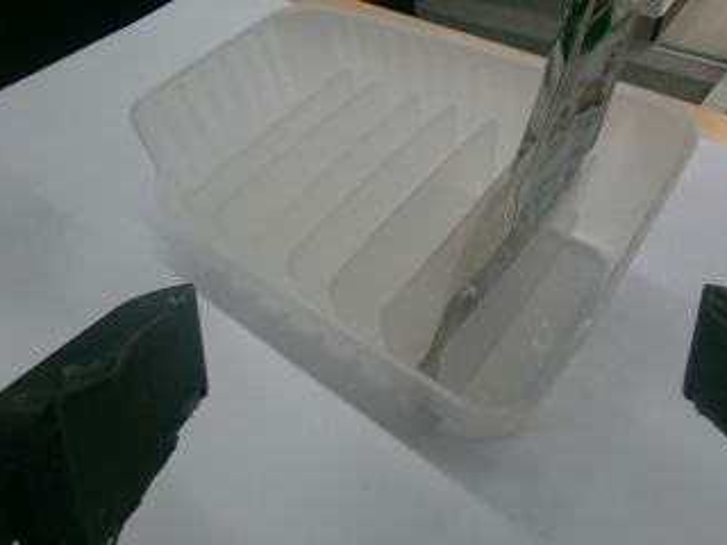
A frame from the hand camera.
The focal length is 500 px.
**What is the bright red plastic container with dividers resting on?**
It's translucent white, not red, and rests on a white surface.

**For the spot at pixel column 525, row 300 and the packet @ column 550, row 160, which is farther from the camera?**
spot at pixel column 525, row 300

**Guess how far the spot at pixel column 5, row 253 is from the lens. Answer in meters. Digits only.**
0.336

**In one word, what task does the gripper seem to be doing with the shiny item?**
Placing

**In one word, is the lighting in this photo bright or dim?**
Dim

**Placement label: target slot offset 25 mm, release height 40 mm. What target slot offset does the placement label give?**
The target slot offset is 25 mm.

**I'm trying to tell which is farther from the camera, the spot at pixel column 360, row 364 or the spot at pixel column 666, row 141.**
spot at pixel column 360, row 364

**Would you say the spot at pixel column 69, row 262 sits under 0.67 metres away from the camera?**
Yes.

